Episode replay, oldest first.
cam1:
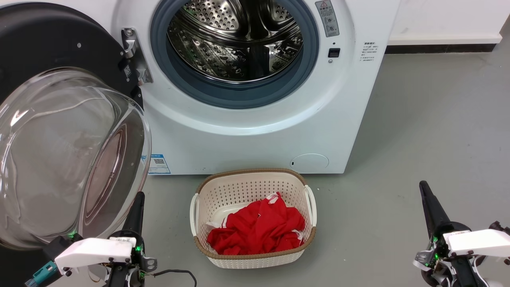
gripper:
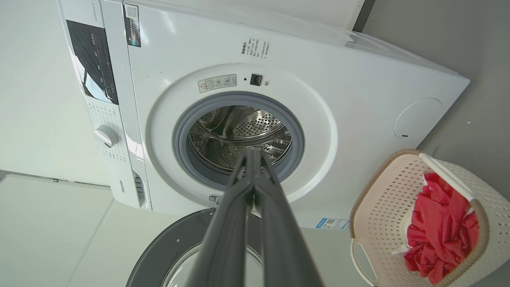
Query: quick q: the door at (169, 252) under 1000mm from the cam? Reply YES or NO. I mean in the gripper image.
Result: YES.
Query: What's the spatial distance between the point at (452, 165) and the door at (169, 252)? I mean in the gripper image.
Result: 689mm.
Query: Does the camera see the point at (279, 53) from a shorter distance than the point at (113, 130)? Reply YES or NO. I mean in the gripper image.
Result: YES.
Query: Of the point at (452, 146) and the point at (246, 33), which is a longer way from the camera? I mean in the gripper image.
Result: The point at (452, 146).
